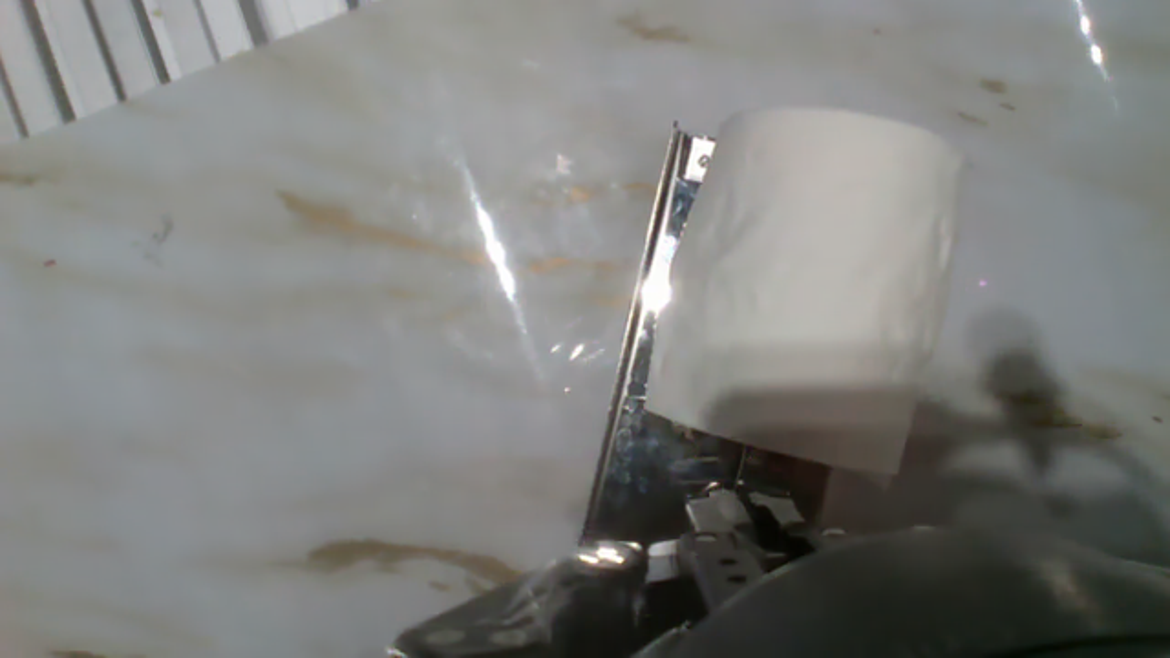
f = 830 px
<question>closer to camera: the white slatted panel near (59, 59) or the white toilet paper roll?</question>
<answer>white toilet paper roll</answer>
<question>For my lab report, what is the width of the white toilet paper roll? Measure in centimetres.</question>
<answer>8.9</answer>
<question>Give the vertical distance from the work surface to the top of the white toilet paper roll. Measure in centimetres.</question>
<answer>11.0</answer>
